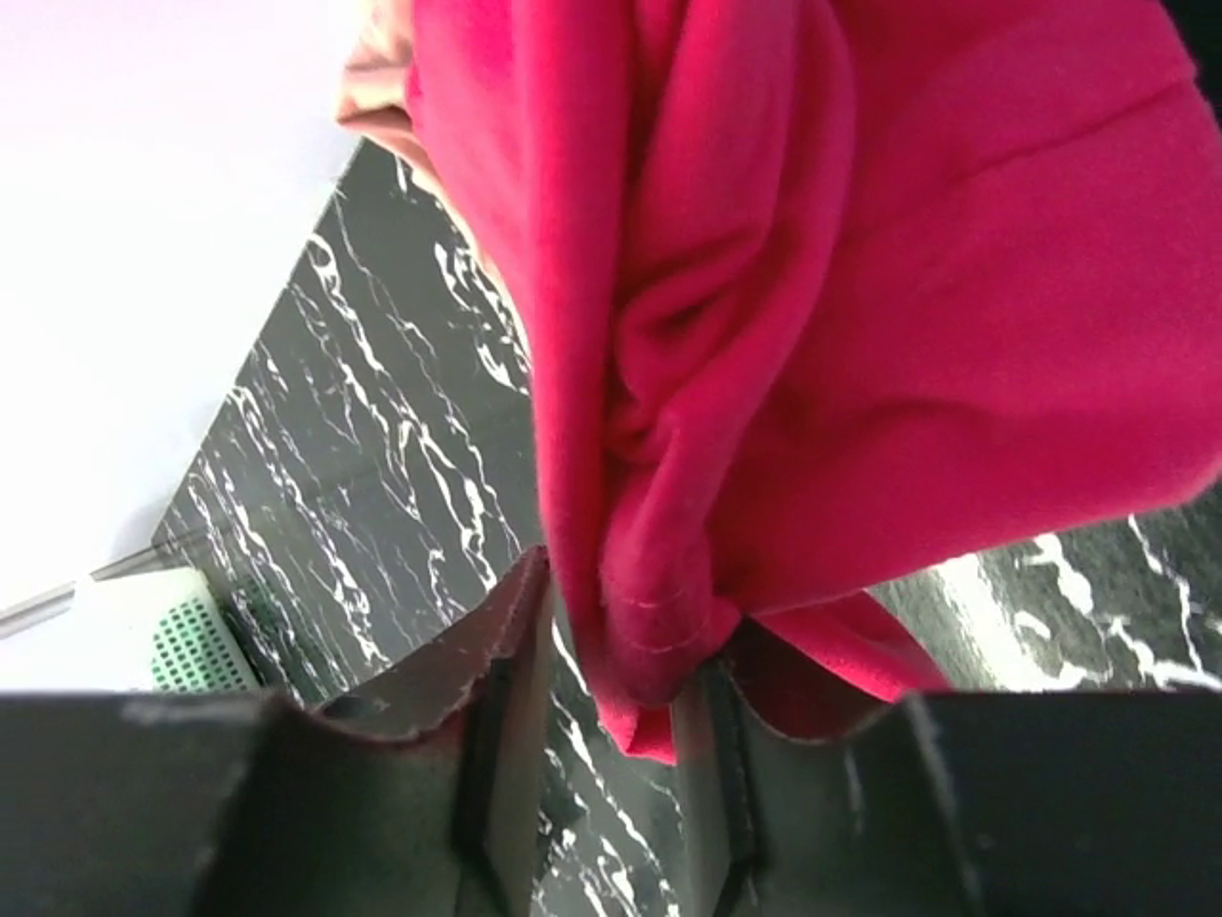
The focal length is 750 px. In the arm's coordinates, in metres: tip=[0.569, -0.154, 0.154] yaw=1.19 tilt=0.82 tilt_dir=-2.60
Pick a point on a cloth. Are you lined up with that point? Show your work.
Cloth: at (860, 268)
Going straight down, the gripper lands at: (888, 394)
Offset right in the image ≈ 0.037 m, ignoring height (the point only appears left of the landing spot because of the viewpoint)
Offset up in the image ≈ 0.059 m
Image right, in the arm's axes = (cos(yaw), sin(yaw)) = (cos(1.19), sin(1.19)) = (0.372, 0.928)
Image up, in the arm's axes = (-sin(yaw), cos(yaw)) = (-0.928, 0.372)
Move = offset right × image right + offset up × image up = 0.037 × (0.372, 0.928) + 0.059 × (-0.928, 0.372) = (-0.041, 0.056) m
New position = tip + move = (0.569, -0.154) + (-0.041, 0.056) = (0.528, -0.098) m
Length of the move = √((-0.041)² + 0.056²) = 0.069 m
Lined up (within 0.02 m)? 0.069 ≥ 0.02, so no
